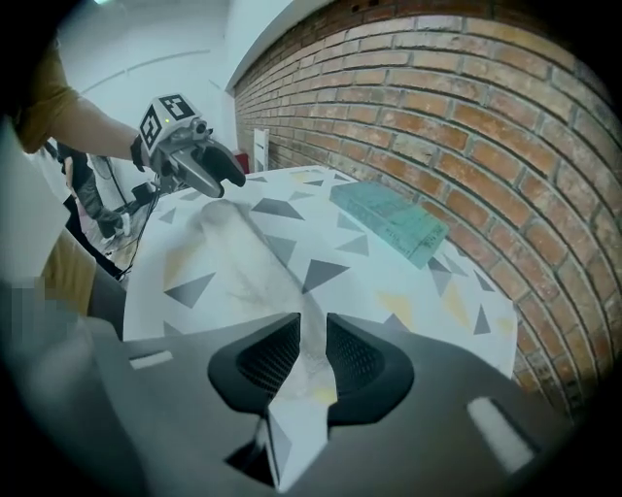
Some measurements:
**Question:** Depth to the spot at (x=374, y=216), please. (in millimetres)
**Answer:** 262 millimetres.

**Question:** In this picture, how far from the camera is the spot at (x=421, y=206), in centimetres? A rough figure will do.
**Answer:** 31 centimetres.

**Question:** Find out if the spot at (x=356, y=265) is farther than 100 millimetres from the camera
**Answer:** Yes.

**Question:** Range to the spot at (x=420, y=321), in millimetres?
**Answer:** 151 millimetres.

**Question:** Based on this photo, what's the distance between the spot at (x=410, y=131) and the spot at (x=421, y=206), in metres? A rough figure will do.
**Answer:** 0.19 metres.

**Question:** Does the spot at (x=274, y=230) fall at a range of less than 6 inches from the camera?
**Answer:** No.

